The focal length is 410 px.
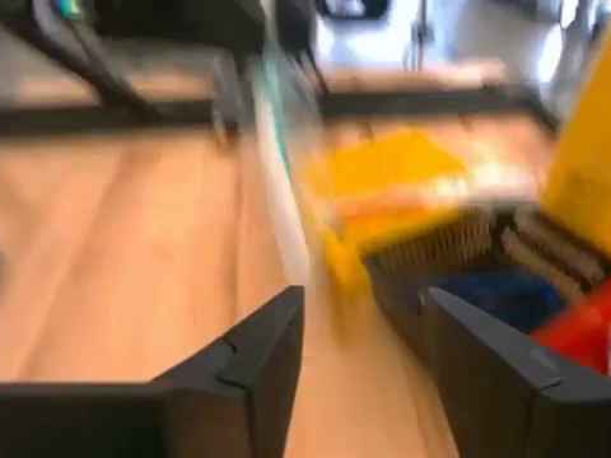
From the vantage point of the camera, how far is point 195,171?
454 millimetres

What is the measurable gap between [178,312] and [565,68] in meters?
3.277

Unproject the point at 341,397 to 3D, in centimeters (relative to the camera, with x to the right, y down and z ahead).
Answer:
(2.3, 10.6, 25.7)

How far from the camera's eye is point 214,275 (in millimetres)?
339

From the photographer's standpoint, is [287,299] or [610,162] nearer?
[287,299]

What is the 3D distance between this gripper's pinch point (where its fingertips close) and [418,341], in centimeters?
17.7

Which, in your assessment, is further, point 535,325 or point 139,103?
point 139,103

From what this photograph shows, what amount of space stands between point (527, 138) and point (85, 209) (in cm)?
50.4

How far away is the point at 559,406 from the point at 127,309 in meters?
0.315

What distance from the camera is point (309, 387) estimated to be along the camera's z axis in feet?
0.864

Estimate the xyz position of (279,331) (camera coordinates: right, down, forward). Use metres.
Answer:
(-0.005, 0.019, 0.078)

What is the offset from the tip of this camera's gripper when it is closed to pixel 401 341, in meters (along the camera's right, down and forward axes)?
(0.050, 0.060, 0.178)

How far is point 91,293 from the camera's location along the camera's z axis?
33.0cm

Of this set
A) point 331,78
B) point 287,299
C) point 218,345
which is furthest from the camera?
point 331,78

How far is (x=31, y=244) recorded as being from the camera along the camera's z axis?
1.226 feet

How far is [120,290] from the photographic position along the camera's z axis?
13.02 inches

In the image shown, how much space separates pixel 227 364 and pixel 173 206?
365 mm

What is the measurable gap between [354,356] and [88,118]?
0.441 m

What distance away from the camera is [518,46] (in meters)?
2.961

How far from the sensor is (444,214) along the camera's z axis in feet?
1.010

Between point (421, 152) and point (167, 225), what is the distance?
0.251 meters

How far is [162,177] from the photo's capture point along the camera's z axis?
44.7 cm

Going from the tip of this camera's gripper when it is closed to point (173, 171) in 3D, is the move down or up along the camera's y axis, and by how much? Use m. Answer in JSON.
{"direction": "up", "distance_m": 0.082}

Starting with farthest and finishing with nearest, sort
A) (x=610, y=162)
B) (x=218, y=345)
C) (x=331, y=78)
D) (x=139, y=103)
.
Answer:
(x=331, y=78), (x=139, y=103), (x=610, y=162), (x=218, y=345)

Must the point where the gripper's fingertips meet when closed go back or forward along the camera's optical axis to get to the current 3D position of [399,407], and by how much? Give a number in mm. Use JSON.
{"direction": "forward", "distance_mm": 143}

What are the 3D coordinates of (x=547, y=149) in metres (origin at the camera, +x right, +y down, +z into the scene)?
(0.291, -0.095, 0.475)

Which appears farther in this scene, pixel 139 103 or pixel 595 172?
pixel 139 103
